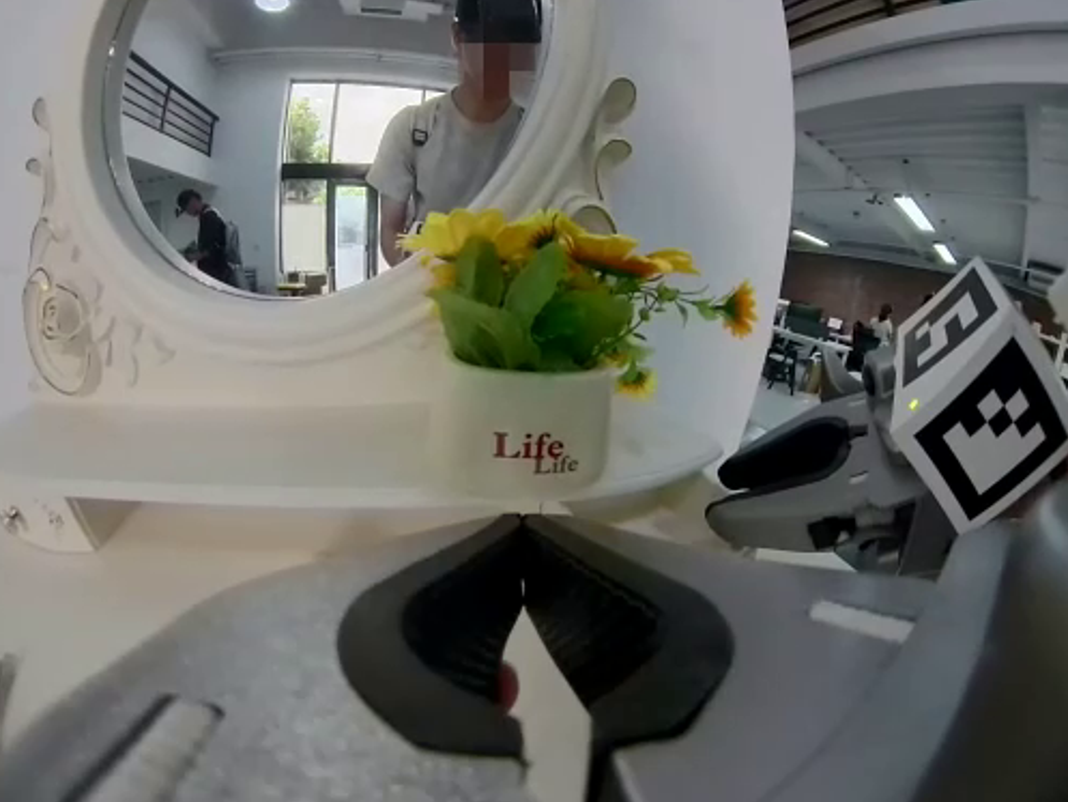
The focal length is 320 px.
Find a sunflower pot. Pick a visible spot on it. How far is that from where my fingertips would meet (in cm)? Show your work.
Where the fingertips would meet: at (538, 510), depth ≈ 11.0 cm
Sunflower pot: at (508, 433), depth ≈ 17.4 cm
Forward = object depth - fingertip depth = 17.4 - 11.0 = 6.4 cm
Right of the fingertips ≈ -1.3 cm
Down from the fingertips ≈ -1.4 cm
Total distance = √(forward² + right² + down²) = √(6.4² + (-1.3)² + (-1.4)²) = 6.7 cm
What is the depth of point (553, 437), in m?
0.177
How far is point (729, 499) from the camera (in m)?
0.165
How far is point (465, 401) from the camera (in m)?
0.177
